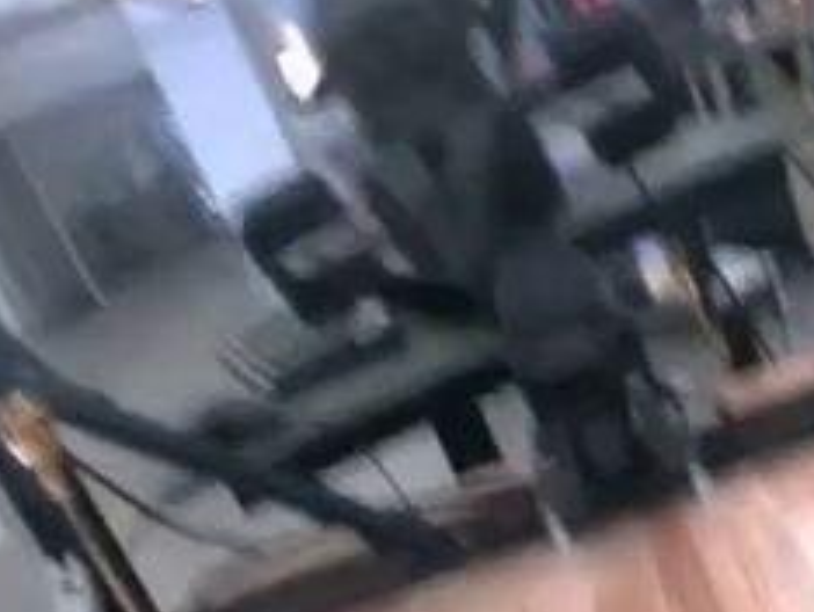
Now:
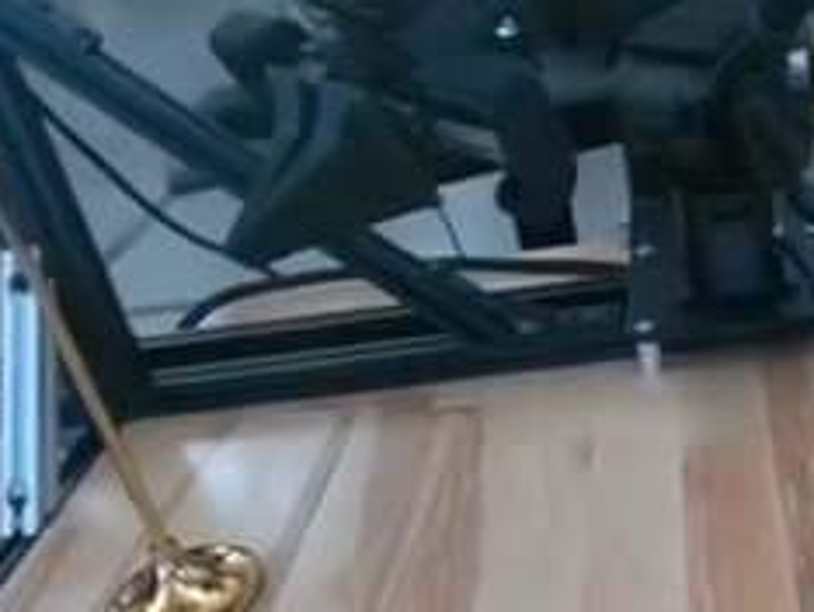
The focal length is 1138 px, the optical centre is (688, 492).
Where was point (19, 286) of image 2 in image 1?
[70, 590]
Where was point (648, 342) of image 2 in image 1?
[556, 524]
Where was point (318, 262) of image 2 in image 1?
[290, 529]
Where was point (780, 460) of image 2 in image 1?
[665, 583]
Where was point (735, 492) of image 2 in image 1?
out of view
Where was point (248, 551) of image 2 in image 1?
out of view
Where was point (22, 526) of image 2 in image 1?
out of view
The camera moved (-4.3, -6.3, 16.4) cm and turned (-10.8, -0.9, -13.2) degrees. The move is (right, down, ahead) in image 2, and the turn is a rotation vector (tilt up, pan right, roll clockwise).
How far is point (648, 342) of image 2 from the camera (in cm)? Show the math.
Match in image 1: (556, 524)
Lens distortion: small
Without the rotation = (556, 524) rotated by (10.8, 0.9, 13.2) degrees = (593, 280)
Shift in y = 280 - 342 = -62 px
Pixels from centre = 280 - 492 = -212 px
Depth = (focal length · move down - pixels from centre · move ahead) / shift = (1138 · (-6.3) - (-212) · 16.4) / (-62) = (-7169.4 - (-3476.8)) / (-62) = -3692.6 / (-62) = 59.6 cm
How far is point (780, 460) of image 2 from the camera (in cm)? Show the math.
Match in image 1: (665, 583)
Lens distortion: small
Without the rotation = (665, 583) rotated by (10.8, 0.9, 13.2) degrees = (687, 364)
Shift in y = 364 - 460 = -96 px
Pixels from centre = 364 - 492 = -128 px
Depth = (focal length · move down - pixels from centre · move ahead) / shift = (1138 · (-6.3) - (-128) · 16.4) / (-96) = (-7169.4 - (-2099.2)) / (-96) = -5070.2 / (-96) = 52.8 cm
